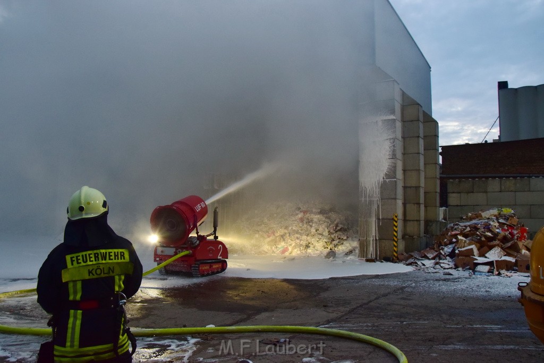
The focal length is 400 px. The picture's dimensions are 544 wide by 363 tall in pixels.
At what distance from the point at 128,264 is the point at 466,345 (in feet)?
11.2

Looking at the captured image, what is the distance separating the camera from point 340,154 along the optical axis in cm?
1301

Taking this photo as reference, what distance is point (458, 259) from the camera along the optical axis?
9.45 metres

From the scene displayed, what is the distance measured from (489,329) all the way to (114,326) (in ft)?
13.8

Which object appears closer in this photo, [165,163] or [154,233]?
[154,233]

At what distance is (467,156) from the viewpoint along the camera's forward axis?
19.2 meters

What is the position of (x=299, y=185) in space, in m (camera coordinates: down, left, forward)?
(0.16, -1.03, 14.66)

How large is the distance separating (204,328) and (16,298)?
3.80m

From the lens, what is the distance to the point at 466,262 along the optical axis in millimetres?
9328

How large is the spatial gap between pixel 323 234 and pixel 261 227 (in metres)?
2.28

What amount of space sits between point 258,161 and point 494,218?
26.2 feet

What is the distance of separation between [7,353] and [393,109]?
993 centimetres

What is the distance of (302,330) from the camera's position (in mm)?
4238

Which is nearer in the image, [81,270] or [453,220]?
[81,270]

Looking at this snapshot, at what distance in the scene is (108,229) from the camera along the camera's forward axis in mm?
2227

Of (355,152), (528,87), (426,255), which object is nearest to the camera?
(426,255)

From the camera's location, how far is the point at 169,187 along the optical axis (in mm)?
15516

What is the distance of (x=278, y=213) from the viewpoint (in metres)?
13.7

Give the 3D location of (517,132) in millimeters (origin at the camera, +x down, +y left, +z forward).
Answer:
(-2787, -13979, 22750)

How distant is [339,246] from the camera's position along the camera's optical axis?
1184cm

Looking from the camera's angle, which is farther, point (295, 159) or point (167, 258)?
point (295, 159)

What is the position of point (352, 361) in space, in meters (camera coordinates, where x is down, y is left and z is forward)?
(1.56, -0.70, 3.46)

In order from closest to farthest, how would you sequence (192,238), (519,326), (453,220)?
(519,326) < (192,238) < (453,220)
